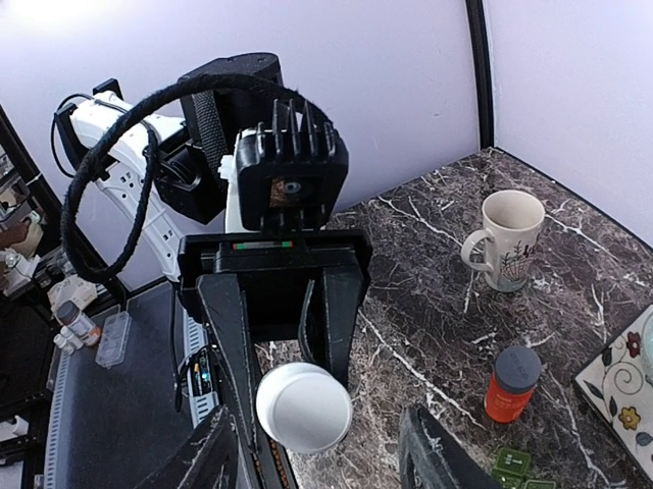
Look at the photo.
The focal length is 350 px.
Suppose a light puff of air blows the beige mug located at <510, 239> slightly toward the camera's right. Do the beige mug located at <510, 239> and the white cap located at <303, 409> end up further apart or closer together?
(A) closer together
(B) further apart

B

If you reflected this image in a mirror held along its bottom edge, would the reflection show the grey cap located at <512, 383> to the right or left of the white cap located at <303, 409>?
(A) right
(B) left

A

